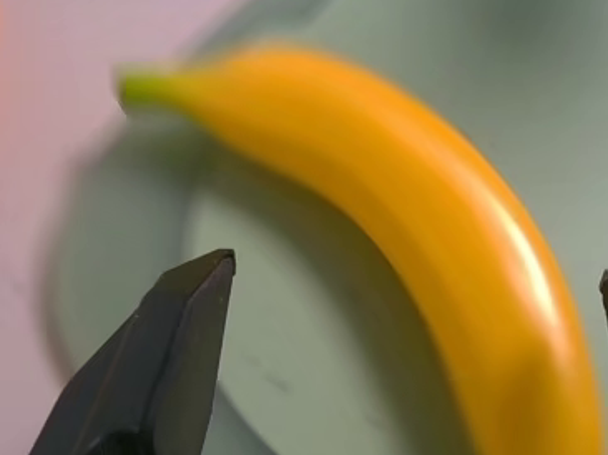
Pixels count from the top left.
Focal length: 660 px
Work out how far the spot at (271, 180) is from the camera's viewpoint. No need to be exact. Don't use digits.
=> Seven inches.
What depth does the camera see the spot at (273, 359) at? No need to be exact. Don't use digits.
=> Six inches.
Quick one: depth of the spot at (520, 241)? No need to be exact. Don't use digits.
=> Six inches.
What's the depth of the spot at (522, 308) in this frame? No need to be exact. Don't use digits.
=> Five inches.
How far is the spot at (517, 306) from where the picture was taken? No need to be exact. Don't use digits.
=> Five inches.
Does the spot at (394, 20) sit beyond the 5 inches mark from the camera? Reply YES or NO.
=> YES.
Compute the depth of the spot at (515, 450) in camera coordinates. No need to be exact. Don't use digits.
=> Five inches.
